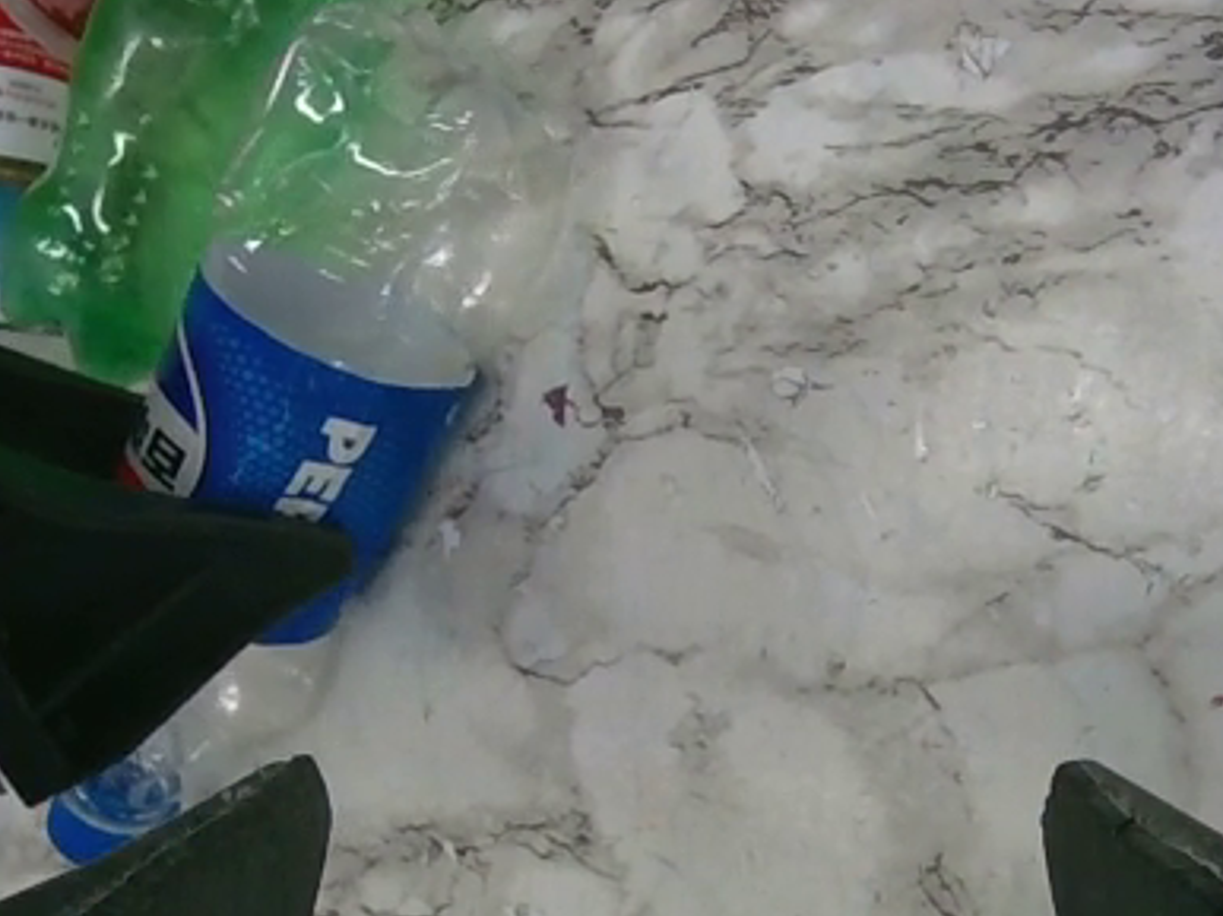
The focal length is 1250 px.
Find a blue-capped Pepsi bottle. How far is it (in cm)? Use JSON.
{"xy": [391, 236], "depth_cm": 29.4}
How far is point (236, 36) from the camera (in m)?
0.271
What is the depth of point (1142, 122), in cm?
20.5
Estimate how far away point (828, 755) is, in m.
0.242
